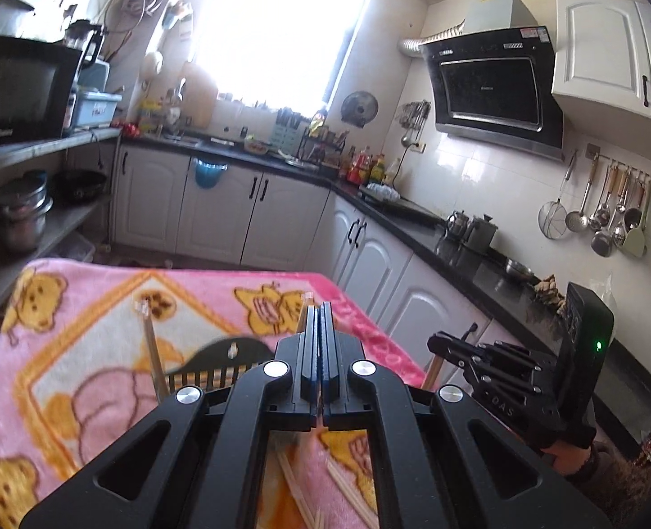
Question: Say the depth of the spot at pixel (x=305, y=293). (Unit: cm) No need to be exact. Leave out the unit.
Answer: 71

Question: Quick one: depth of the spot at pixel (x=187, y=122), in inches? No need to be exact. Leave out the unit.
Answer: 61

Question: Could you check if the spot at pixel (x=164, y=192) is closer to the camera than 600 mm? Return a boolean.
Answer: false

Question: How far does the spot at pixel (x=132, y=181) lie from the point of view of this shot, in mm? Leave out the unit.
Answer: 1186

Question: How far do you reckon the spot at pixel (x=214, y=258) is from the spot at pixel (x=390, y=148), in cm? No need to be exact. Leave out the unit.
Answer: 153

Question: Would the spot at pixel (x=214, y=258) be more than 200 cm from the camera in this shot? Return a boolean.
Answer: false

